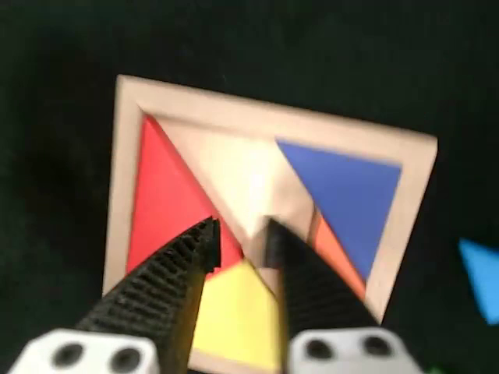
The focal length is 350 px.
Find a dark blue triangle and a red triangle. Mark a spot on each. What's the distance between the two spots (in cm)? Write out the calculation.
Dark blue triangle: pixel (342, 183), depth ≈ 15.0 cm
Red triangle: pixel (164, 195), depth ≈ 15.6 cm
Offset in the image plane ≈ 7.7 cm
Depth offset = 15.6 − 15.0 = 0.6 cm
Total distance = √(offset in the image plane² + depth offset²) = √(7.7² + 0.6²) = 7.7 cm
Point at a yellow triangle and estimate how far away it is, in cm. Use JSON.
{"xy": [231, 311], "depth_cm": 16.6}
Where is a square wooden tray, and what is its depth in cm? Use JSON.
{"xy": [272, 117], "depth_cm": 14.7}
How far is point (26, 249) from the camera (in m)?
0.177
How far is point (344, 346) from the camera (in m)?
0.076
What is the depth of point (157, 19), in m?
0.147
